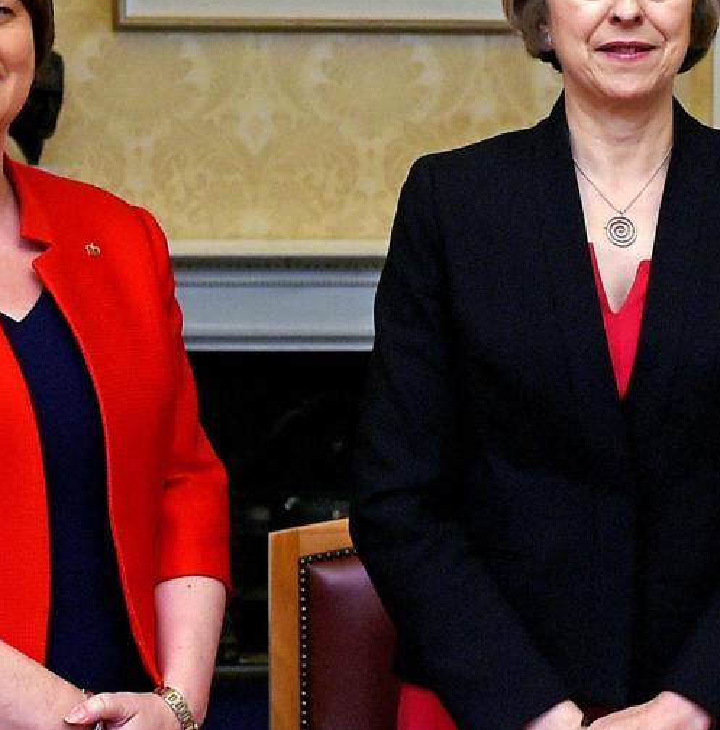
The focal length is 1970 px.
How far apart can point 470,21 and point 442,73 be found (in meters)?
0.18

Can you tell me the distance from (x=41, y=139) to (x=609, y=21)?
12.8 ft

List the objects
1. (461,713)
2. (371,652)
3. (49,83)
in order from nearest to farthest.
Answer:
(461,713) → (371,652) → (49,83)

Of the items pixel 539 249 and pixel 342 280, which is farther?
pixel 342 280

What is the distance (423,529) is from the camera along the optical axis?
1881mm

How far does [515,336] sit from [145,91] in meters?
4.20

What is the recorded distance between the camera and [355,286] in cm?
583

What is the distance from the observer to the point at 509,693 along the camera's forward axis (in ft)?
5.94

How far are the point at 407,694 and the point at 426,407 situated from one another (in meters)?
0.30

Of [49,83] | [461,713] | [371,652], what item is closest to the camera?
[461,713]

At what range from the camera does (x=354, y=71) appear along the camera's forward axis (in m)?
6.01

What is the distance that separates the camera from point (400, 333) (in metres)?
1.92

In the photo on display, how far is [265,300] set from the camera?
5.77 metres

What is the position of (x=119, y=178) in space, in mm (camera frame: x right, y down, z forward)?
(-724, -561, 5920)

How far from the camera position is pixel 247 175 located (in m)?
5.97

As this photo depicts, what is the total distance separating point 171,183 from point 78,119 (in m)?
0.34

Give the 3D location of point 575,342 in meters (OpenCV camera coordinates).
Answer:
(0.20, -0.02, 1.86)

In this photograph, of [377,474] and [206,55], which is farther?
[206,55]

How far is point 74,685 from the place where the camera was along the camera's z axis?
1.78 metres

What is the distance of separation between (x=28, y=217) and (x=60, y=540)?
1.06 ft

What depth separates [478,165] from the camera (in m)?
1.96

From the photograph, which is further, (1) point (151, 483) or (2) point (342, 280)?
(2) point (342, 280)

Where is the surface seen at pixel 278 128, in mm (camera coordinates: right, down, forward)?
(-246, -716, 5982)
